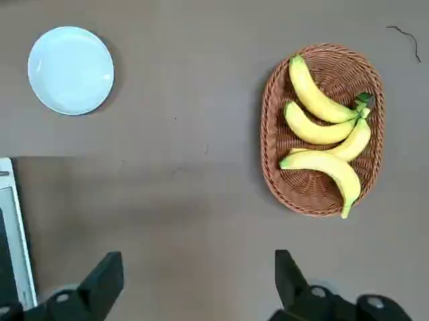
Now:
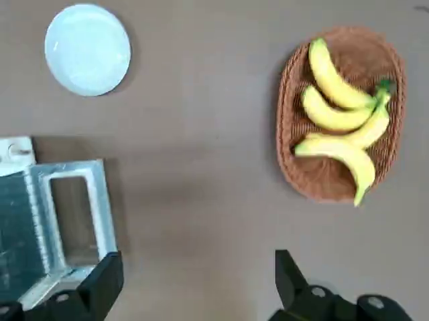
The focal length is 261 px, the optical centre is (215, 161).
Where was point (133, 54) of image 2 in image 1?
[116, 72]
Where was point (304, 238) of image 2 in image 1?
[294, 254]
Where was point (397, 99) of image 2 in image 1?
[376, 113]
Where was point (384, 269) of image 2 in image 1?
[377, 284]
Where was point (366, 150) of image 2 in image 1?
[350, 162]
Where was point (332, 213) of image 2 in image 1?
[321, 228]
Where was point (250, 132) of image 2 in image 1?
[235, 148]
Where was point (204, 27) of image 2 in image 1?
[187, 46]
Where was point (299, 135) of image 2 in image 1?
[284, 150]
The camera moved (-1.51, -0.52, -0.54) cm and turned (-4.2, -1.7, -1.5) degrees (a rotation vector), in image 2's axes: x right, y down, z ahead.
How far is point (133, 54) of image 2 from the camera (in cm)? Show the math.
Same point in image 1: (116, 72)
Lens distortion: small
Without the rotation = (116, 72) rotated by (4.2, 1.7, 1.5) degrees = (125, 49)
Parallax in x = 125 - 133 = -8 px, too small to triangulate
Depth by eye ~ 56.6 cm
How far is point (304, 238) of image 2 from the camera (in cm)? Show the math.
Same point in image 1: (294, 254)
Lens distortion: small
Without the rotation = (294, 254) rotated by (4.2, 1.7, 1.5) degrees = (298, 236)
Parallax in x = 298 - 304 = -6 px, too small to triangulate
Depth by eye ~ 62.3 cm
